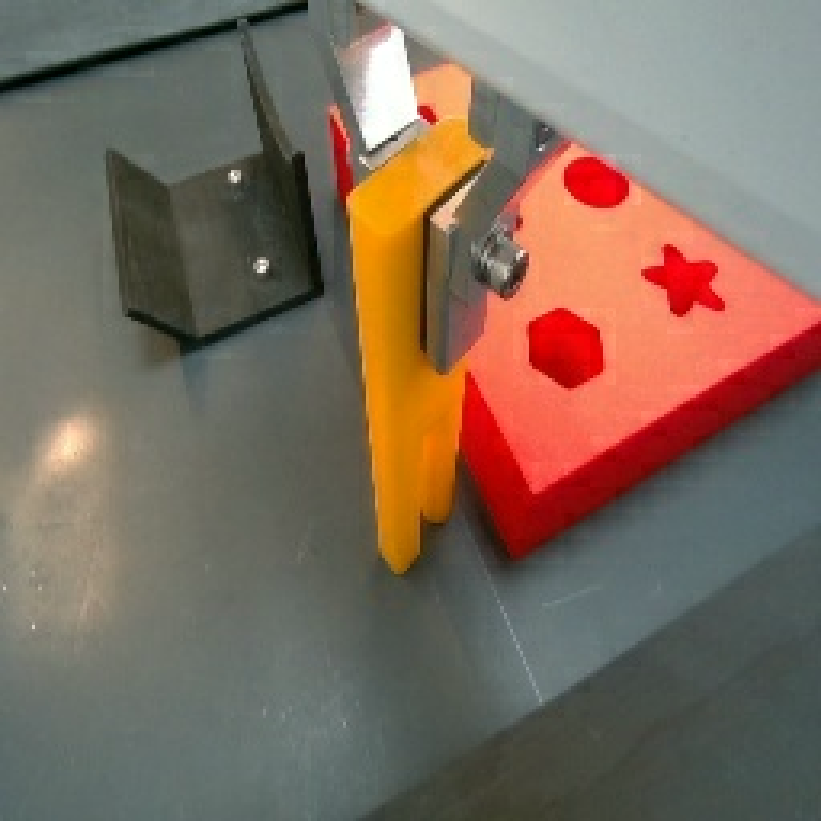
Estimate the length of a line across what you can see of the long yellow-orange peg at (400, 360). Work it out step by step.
Physical size ≈ 13.7 cm
Endpoints: (384, 555), (418, 143)
Apparent size = √((418 − 384)² + (555 − 143)²) = 413 px
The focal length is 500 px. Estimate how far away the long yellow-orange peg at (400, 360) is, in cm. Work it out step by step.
Depth = focal length × physical size ÷ apparent size = 500 × 13.7 ÷ 413 = 16.6 cm
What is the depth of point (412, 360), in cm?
15.7
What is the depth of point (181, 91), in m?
0.42
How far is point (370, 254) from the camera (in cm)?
12.7
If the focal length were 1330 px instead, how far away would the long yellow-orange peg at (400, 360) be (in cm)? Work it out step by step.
Depth = focal length × physical size ÷ apparent size = 1330 × 13.7 ÷ 413 = 44.1 cm
